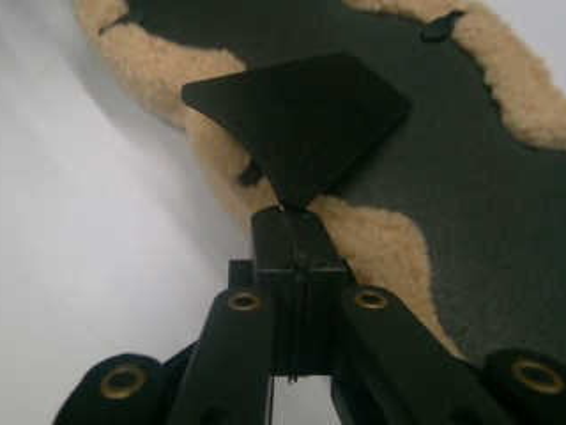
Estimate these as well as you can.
Query: how far away is the surface at [356, 268] from the camera in this shot
I need it in cm. Round it. Format: JSON
Result: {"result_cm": 9}
Query: Tell me if the surface at [78, 147] is nearer to the camera than 20 centimeters. Format: JSON
Result: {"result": true}
Query: Which of the surface at [68, 101] and the surface at [404, 190] is at the greater distance from the camera? Format: JSON
Result: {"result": "surface at [68, 101]"}
